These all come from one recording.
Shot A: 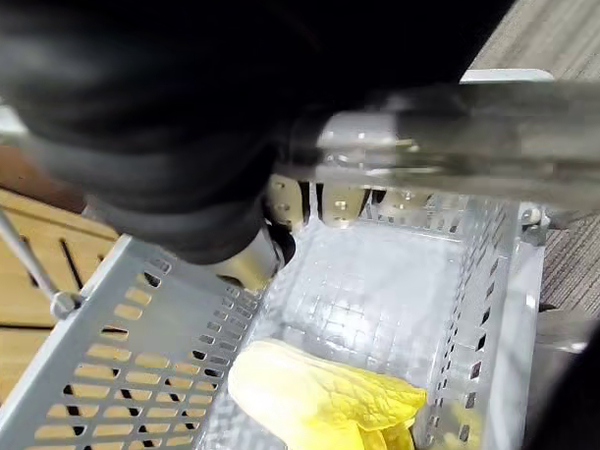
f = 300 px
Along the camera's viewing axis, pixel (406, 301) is 12.2 inches out.
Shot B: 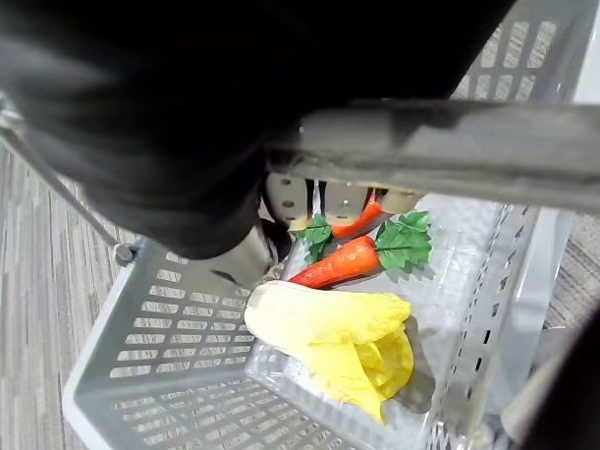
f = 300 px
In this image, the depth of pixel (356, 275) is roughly 13.2 inches.
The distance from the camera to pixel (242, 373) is 14.2 inches.
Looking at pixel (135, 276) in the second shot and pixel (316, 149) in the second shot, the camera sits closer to pixel (316, 149) in the second shot.
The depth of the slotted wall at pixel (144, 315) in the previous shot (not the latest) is 8.8 inches.
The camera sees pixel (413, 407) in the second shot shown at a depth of 11.3 inches.
